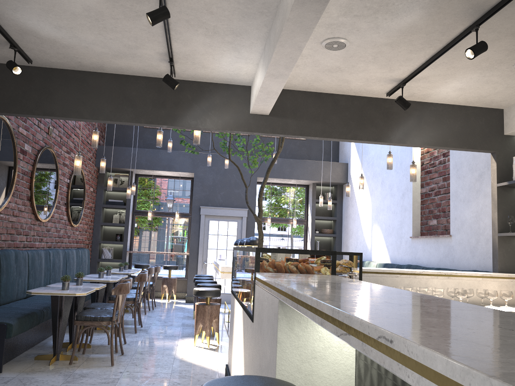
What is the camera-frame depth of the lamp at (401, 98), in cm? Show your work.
Edges: (401, 85), (409, 106)
Actual span across the view ≈ 22.6 cm
Apparent span = √((409 - 401)² + (106 - 85)²) = 22 px
Focal length ≈ 450 px
Depth = focal length × actual span / apparent span = 450 × 22.6 / 22 = 462.3 cm
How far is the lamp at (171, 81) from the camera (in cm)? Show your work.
Edges: (164, 75), (177, 87)
Actual span across the view ≈ 15.9 cm
Apparent span = √((177 - 164)² + (87 - 75)²) = 18 px
Depth = focal length × actual span / apparent span = 450 × 15.9 / 18 = 397.5 cm
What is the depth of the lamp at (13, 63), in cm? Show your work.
Edges: (14, 49), (20, 73)
Actual span across the view ≈ 21.8 cm
Apparent span = √((20 - 14)² + (73 - 49)²) = 25 px
Depth = focal length × actual span / apparent span = 450 × 21.8 / 25 = 392.4 cm
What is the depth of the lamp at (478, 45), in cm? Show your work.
Edges: (474, 29), (486, 50)
Actual span across the view ≈ 17.8 cm
Apparent span = √((486 - 474)² + (50 - 29)²) = 24 px
Depth = focal length × actual span / apparent span = 450 × 17.8 / 24 = 333.8 cm
